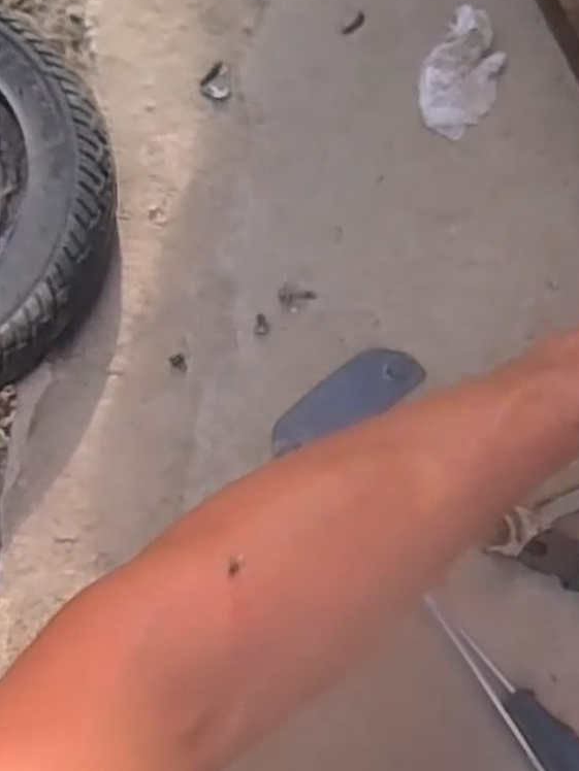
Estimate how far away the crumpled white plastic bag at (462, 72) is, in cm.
63.9
